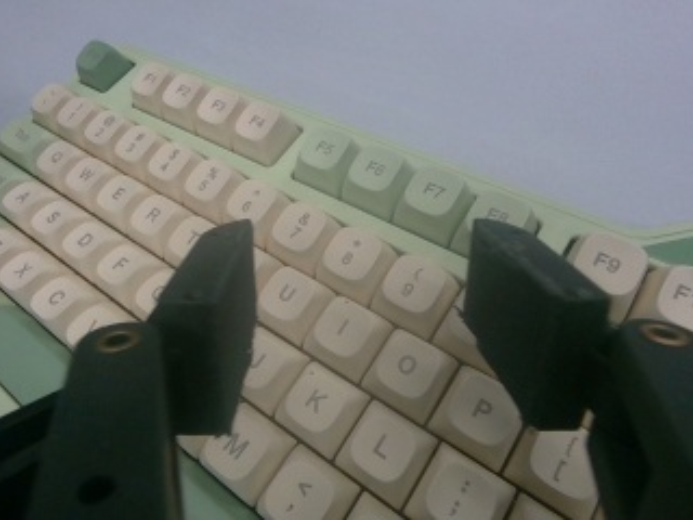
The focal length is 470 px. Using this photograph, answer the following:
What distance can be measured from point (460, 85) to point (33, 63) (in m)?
0.247

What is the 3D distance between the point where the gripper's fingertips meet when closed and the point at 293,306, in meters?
0.024

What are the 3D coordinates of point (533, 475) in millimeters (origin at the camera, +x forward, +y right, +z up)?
(99, 39, -45)

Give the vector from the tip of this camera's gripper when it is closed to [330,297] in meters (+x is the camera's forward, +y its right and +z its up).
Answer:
(0.014, -0.009, -0.004)

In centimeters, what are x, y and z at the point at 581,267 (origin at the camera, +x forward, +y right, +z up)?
(11.6, 5.7, -0.2)

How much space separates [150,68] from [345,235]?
11.5 centimetres

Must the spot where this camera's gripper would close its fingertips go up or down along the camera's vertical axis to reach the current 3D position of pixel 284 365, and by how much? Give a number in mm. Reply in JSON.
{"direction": "down", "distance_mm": 20}

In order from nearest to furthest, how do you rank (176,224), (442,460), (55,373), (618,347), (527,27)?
(618,347), (442,460), (55,373), (176,224), (527,27)

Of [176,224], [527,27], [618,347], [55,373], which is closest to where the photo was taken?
[618,347]

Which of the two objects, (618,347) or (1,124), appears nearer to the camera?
(618,347)

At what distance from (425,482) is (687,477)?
59 millimetres

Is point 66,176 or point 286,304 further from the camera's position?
point 66,176

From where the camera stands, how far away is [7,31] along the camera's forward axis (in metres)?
0.296

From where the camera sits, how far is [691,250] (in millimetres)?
123

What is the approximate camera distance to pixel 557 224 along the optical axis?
132mm

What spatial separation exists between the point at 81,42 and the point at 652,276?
0.316 meters

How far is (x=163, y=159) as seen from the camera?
0.522ft

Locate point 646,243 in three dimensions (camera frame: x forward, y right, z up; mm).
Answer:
(125, 78, 4)

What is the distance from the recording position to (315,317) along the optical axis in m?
0.125

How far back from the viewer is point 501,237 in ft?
0.292

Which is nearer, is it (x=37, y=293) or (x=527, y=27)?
(x=37, y=293)

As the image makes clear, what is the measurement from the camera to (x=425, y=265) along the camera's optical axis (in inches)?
4.85

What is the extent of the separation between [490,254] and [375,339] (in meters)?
0.042

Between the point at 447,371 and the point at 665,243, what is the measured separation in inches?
2.66

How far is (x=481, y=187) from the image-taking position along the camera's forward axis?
0.131 m

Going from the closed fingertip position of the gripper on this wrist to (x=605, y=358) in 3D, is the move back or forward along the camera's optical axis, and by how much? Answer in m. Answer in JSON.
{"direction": "back", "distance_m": 0.041}

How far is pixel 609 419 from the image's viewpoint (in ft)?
0.235
